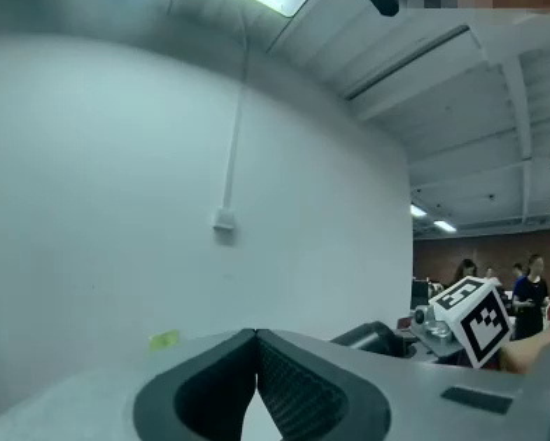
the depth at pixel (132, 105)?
815 mm
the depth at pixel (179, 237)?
872 mm
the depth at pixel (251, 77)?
1217 mm
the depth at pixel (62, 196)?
617 mm
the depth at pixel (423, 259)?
5578 mm
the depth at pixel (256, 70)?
1252 mm
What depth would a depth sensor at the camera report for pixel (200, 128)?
993 mm
